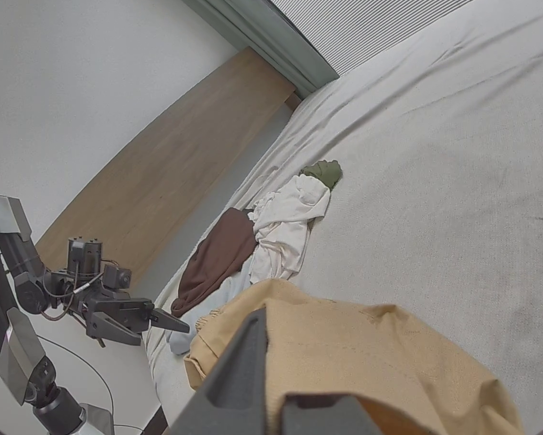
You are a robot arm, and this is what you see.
What's the distance from my viewpoint to the surface at (101, 233) in centimeters? Answer in JSON.
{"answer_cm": 83.6}
What's the camera's distance to the surface at (360, 230) in centimeters? Answer in JSON.
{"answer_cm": 37.6}
Of the surface at (152, 207) and the surface at (337, 141), which one is farther from the camera? Answer in JSON.
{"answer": "surface at (152, 207)"}
checking depth order, the surface at (365, 263) or the surface at (182, 88) nearer the camera? Answer in JSON.
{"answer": "surface at (365, 263)"}
